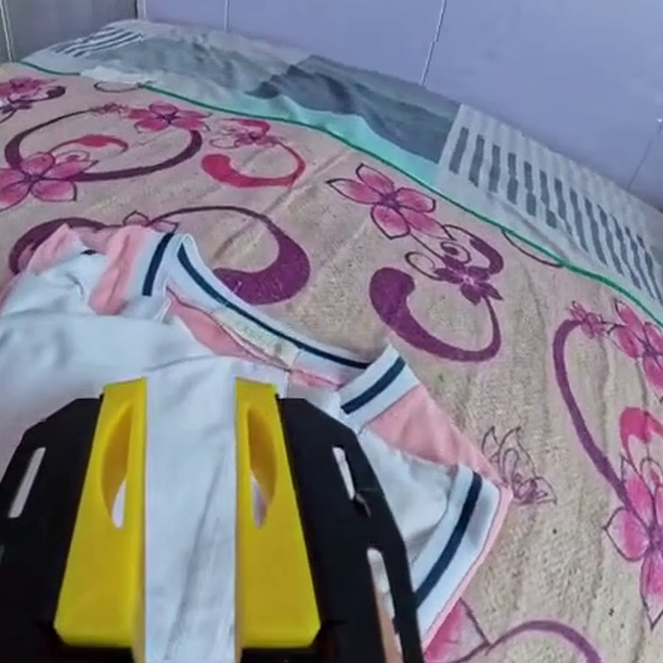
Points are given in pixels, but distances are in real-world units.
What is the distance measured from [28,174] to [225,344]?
32.8 cm

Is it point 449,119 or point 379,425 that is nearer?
point 379,425

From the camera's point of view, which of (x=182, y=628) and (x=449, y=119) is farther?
(x=449, y=119)

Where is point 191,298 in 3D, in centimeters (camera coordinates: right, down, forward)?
(-9.9, -2.6, 29.0)

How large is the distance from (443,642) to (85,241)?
36.7cm

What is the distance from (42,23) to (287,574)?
195.6cm

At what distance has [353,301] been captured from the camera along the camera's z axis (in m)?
0.350

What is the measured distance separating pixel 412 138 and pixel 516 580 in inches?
25.99

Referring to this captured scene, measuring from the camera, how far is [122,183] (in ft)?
1.254

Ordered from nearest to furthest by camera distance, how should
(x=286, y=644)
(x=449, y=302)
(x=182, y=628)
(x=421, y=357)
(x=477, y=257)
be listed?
(x=286, y=644) < (x=182, y=628) < (x=421, y=357) < (x=449, y=302) < (x=477, y=257)

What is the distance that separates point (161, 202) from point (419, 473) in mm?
322

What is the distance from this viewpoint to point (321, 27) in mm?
964

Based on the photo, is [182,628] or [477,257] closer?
[182,628]

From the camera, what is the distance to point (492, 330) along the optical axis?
0.386 m

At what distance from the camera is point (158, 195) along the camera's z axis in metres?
0.378

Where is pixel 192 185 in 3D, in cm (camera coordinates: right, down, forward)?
(-13.4, -15.4, 40.4)

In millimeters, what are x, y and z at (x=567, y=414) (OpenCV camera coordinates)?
(210, 63, 346)

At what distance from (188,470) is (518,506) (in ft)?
0.732

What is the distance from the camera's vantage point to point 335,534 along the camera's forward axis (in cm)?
7.4

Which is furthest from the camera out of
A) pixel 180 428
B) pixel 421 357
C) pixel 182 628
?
pixel 421 357

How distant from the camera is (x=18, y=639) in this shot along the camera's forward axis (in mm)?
39

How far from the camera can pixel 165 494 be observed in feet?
0.587

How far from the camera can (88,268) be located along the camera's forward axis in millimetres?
258
